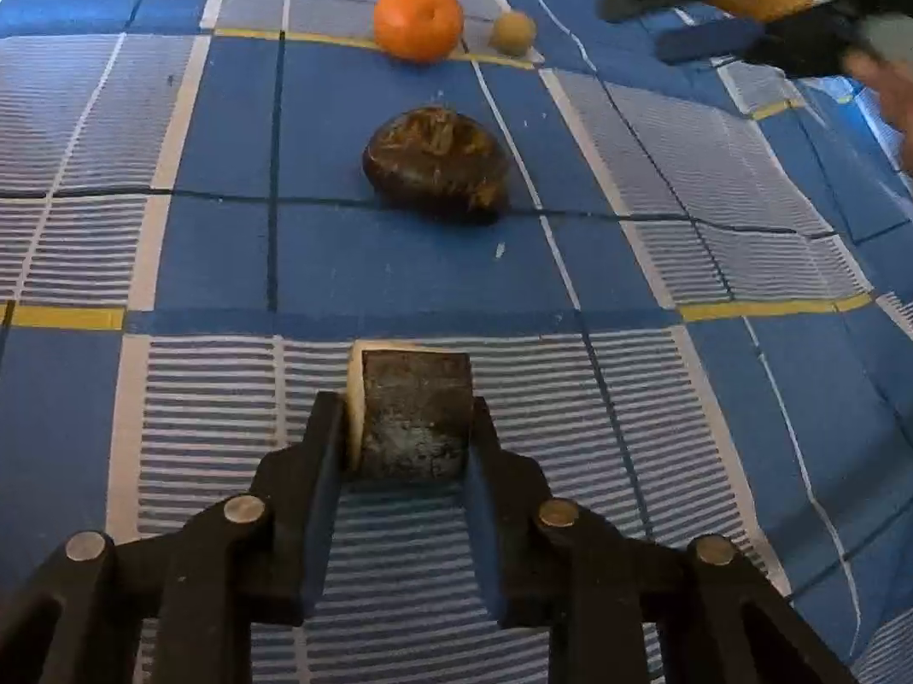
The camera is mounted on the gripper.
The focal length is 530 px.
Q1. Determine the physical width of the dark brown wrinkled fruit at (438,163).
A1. Approximately 4.8 cm.

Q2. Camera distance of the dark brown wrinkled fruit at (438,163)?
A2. Approximately 16.1 cm.

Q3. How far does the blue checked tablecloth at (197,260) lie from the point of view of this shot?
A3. Approximately 14.6 cm.

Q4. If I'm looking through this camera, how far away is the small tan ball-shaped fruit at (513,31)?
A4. Approximately 25.5 cm.

